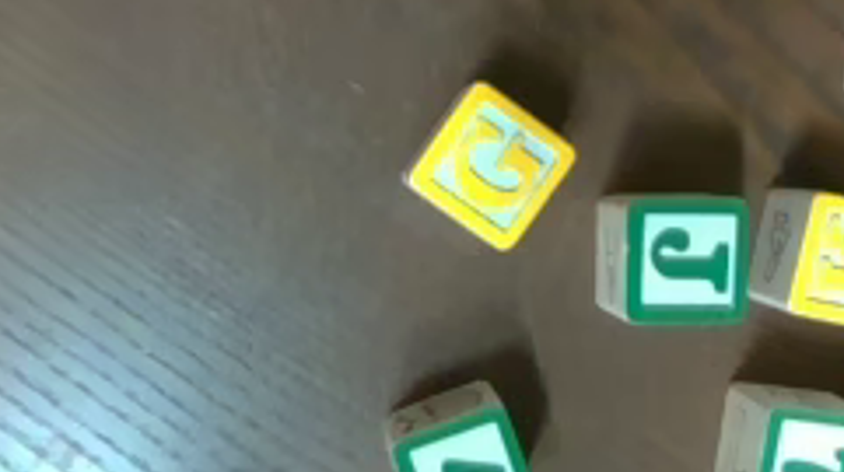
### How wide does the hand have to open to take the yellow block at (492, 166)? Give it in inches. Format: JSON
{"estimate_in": 1.2}

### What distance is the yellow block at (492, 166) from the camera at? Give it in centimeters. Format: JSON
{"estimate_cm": 26.8}

